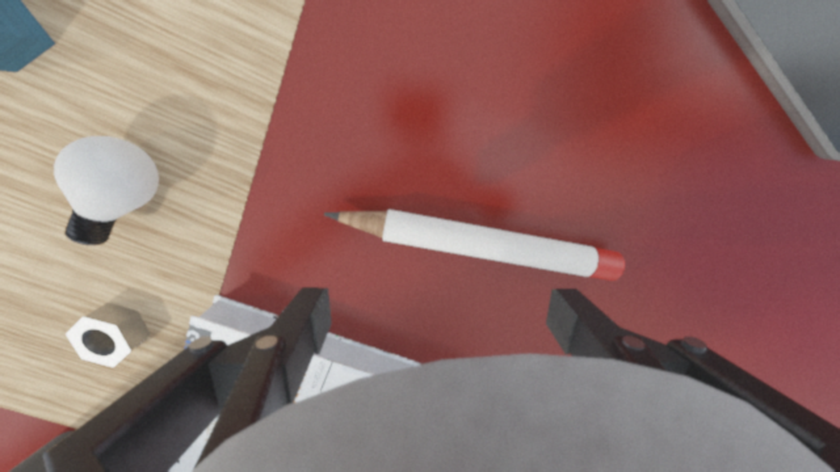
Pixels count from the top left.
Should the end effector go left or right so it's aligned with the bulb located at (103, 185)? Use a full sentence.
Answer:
With the gripper as reference, the bulb located at (103, 185) sits to the left.
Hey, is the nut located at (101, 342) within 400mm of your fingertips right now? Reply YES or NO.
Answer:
YES
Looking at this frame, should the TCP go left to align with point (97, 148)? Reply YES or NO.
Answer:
YES
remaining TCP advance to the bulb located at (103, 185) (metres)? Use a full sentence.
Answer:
Along where the gripper points, the separation between its tips and the bulb located at (103, 185) is 0.026m.
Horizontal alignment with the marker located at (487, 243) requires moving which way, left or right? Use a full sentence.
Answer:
To center on the marker located at (487, 243), the arm must translate right.
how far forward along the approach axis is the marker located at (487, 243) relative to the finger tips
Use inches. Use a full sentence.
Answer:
Ignoring sideways offset, the marker located at (487, 243) is ahead of the fingertips along the tool axis by 1.5in.
